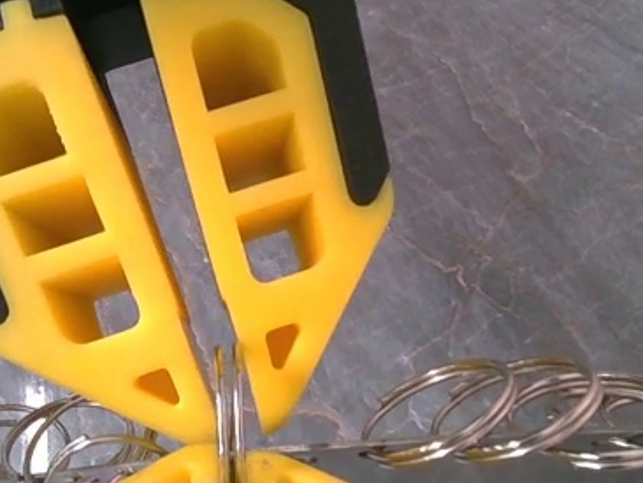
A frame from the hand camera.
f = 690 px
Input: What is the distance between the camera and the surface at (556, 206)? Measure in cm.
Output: About 35.8 cm
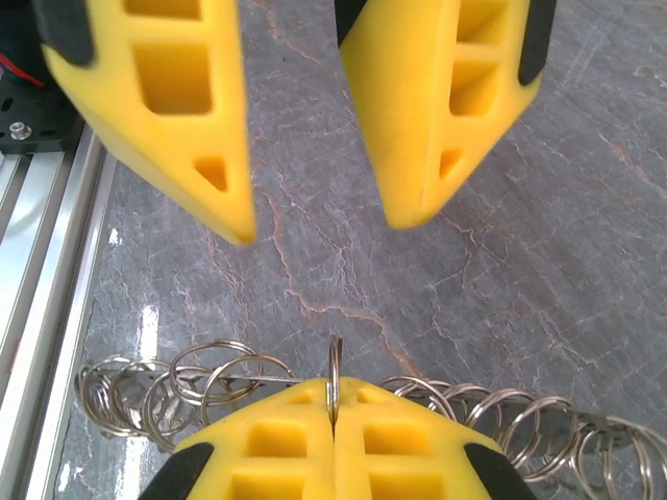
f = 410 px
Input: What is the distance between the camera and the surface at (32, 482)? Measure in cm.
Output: About 18.9 cm
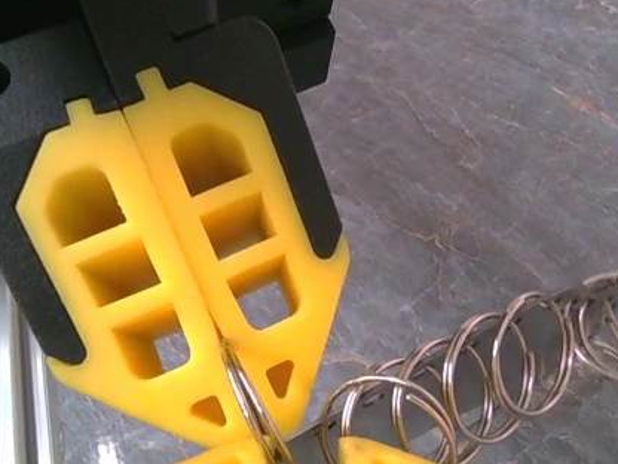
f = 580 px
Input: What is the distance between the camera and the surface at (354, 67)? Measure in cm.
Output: About 48.1 cm
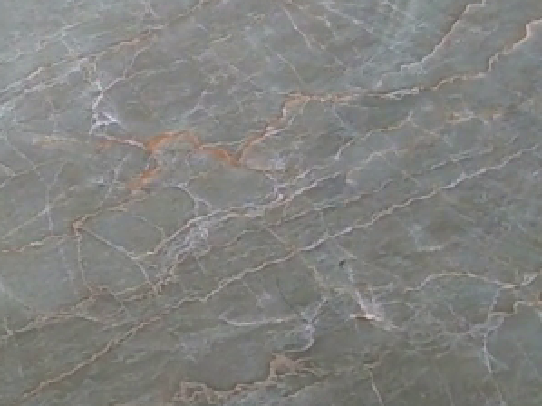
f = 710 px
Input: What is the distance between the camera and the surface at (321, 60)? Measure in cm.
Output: About 25.6 cm
